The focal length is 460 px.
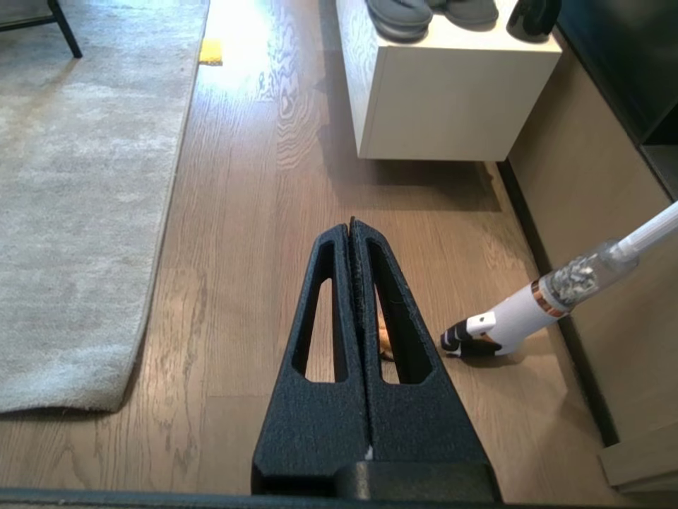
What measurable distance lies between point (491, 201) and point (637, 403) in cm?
60.3

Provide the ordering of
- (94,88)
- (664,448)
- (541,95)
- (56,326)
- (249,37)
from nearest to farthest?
(664,448), (56,326), (541,95), (94,88), (249,37)

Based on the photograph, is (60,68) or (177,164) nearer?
(177,164)

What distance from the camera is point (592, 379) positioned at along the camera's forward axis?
3.108ft

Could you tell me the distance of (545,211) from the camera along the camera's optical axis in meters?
1.101

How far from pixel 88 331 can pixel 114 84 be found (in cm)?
85.7

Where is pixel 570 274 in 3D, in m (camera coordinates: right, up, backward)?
(0.391, -0.035, -0.793)

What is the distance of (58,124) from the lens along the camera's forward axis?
4.015ft

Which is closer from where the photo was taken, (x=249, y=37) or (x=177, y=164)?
(x=177, y=164)

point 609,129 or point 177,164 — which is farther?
point 177,164

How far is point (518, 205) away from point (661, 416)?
0.590m

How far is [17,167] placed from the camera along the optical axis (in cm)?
111.6

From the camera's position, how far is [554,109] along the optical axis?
1.070 meters

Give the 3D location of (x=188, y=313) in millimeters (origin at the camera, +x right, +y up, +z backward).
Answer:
(-328, -127, -947)

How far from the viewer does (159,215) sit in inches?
42.64

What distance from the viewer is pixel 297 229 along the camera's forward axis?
3.659 feet

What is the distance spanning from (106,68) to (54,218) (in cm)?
62.8

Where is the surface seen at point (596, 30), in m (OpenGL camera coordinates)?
(0.518, 0.454, -0.938)

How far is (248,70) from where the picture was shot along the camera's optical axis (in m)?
1.482

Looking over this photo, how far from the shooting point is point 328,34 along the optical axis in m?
1.674

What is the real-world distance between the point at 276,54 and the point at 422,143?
0.753 m

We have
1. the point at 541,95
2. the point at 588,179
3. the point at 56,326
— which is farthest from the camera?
the point at 541,95

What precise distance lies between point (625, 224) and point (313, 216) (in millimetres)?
664
